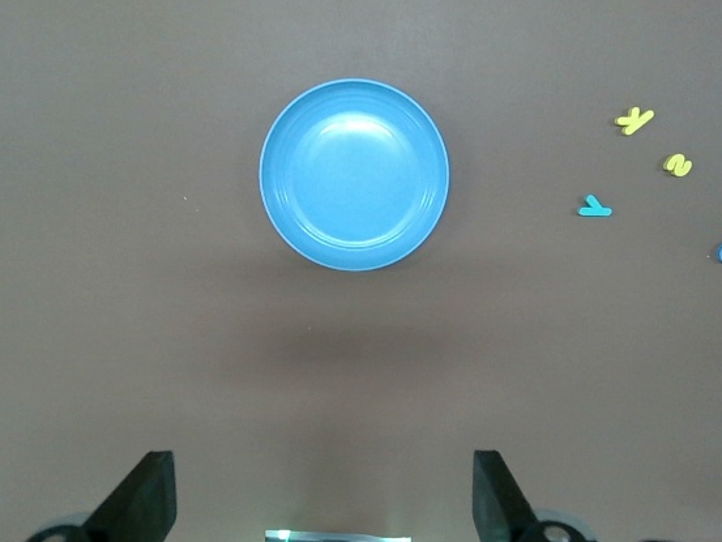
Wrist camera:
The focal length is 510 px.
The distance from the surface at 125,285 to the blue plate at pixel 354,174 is 29.5 centimetres.
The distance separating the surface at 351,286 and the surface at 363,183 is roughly 11.8 centimetres.
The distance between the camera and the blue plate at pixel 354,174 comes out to 54.1 centimetres.
